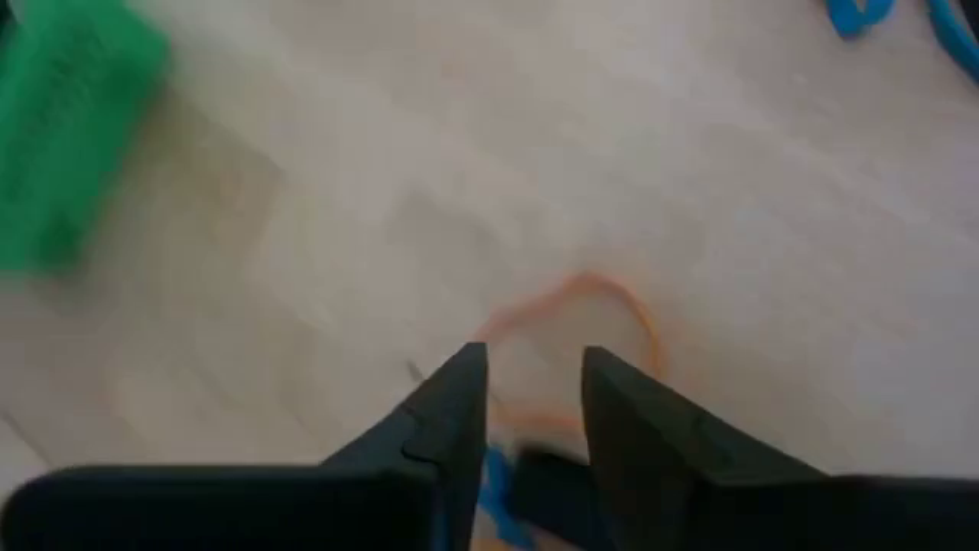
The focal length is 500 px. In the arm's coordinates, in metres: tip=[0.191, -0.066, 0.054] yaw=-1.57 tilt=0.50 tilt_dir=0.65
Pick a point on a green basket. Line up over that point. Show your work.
Green basket: pixel (83, 55)
Where the gripper would land: (580, 338)
Gap right in the image ≈ -0.187 m
Gap up in the image ≈ 0.107 m
Image right, in the arm's axes = (cos(yaw), sin(yaw)) = (cos(-1.57), sin(-1.57)) = (0.001, -1.000)
Image up, in the arm's axes = (-sin(yaw), cos(yaw)) = (1.000, 0.001)
Move = gap right · image right + gap up · image up = -0.187 · (0.001, -1.000) + 0.107 · (1.000, 0.001) = (0.107, 0.187) m
Target = tip + move = (0.191, -0.066) + (0.107, 0.187) = (0.298, 0.121) m
Distance to move = √(0.107² + 0.187²) = 0.215 m
Already lined up (within 0.02 m)? 0.215 ≥ 0.02, so no
